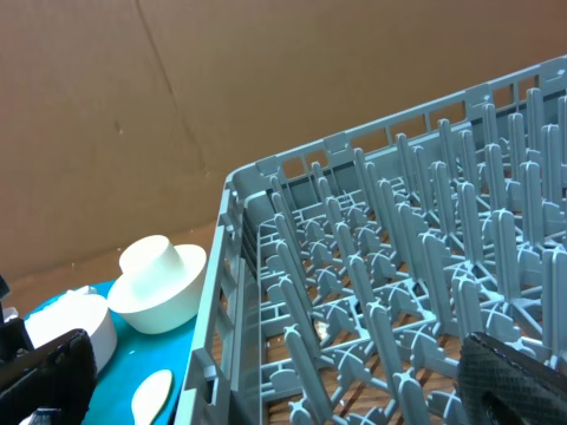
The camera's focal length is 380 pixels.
i need the depth for the spot at (150, 357)
A rough figure will do. 39cm
Estimate depth: the spot at (154, 63). A rough figure will do. 54cm
What's the spatial distance between the spot at (124, 54) and the spot at (540, 281)? A rough figure will do. 56cm
What's the range from the camera to the spot at (109, 170)? A rough figure will do. 61cm
The spot at (504, 155) is how far from the camera? A rough figure will do. 47cm
